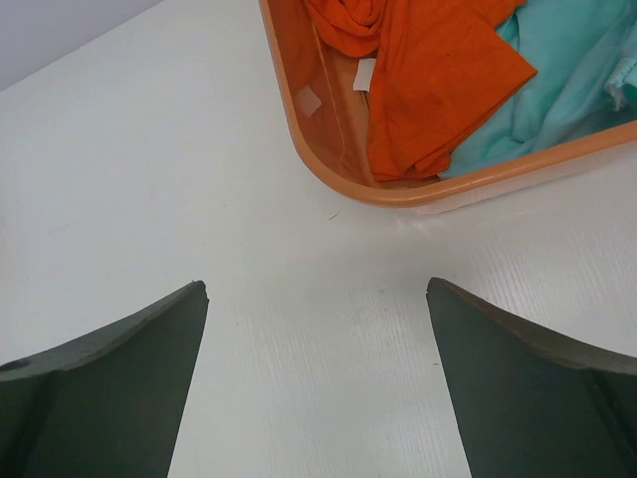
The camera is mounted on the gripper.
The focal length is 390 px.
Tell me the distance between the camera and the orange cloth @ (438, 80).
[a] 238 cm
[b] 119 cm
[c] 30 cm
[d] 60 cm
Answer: c
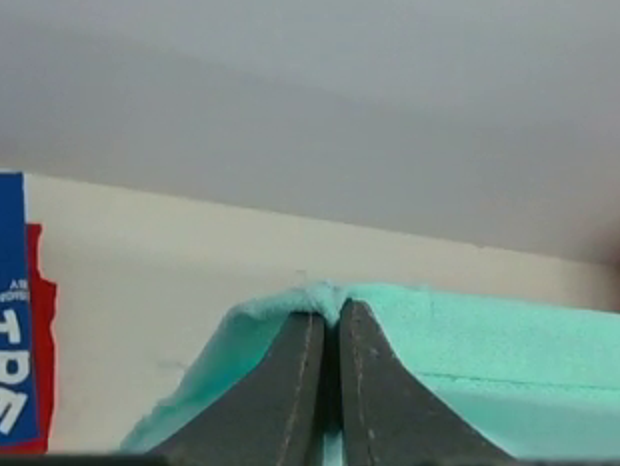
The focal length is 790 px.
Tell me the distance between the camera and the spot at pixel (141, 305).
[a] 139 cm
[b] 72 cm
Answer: b
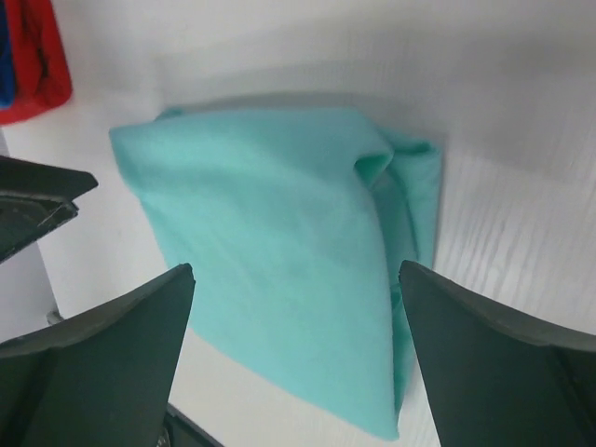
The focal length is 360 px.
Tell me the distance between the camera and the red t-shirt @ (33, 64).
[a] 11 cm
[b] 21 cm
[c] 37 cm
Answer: c
